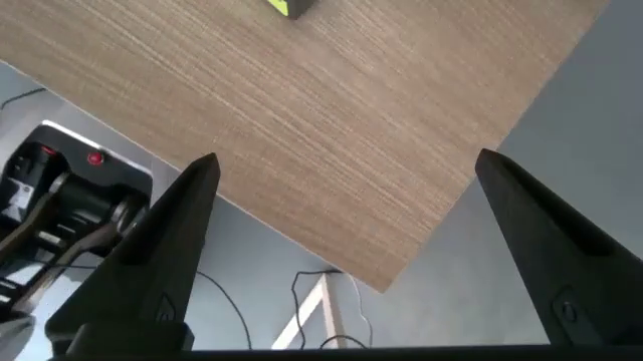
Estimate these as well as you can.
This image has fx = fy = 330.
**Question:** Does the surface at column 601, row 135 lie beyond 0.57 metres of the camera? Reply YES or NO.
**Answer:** YES

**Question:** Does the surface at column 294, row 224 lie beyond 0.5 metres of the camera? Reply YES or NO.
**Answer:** NO

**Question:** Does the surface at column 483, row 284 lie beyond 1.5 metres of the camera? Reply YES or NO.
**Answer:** NO

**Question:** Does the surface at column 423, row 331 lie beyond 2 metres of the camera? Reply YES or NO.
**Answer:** NO

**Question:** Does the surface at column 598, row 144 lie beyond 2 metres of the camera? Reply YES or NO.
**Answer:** NO

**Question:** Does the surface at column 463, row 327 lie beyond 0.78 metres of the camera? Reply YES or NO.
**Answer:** YES

